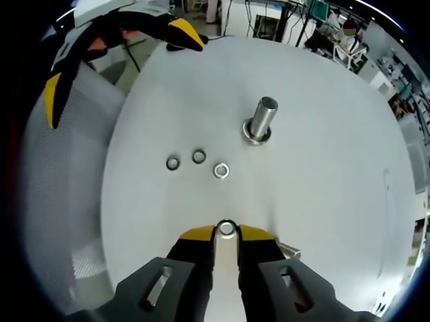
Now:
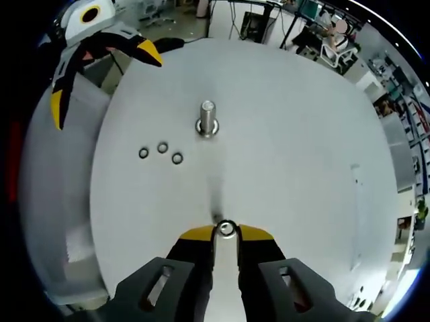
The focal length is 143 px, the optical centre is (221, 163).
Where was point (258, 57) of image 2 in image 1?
[287, 57]
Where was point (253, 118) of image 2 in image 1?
[300, 121]
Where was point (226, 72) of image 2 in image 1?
[261, 70]
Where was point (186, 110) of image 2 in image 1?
[224, 109]
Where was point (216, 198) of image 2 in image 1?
[270, 217]
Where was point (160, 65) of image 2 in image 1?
[199, 48]
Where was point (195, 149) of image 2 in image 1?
[242, 157]
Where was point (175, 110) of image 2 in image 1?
[210, 109]
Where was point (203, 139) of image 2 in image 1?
[250, 144]
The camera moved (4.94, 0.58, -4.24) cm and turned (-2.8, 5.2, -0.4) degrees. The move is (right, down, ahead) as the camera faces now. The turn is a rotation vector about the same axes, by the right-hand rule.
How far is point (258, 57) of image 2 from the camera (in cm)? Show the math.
Same point in image 1: (287, 57)
Lens distortion: too large to triangulate
Estimated depth ≈ 31.1 cm
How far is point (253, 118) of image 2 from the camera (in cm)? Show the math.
Same point in image 1: (300, 121)
Lens distortion: too large to triangulate
Estimated depth ≈ 24.4 cm
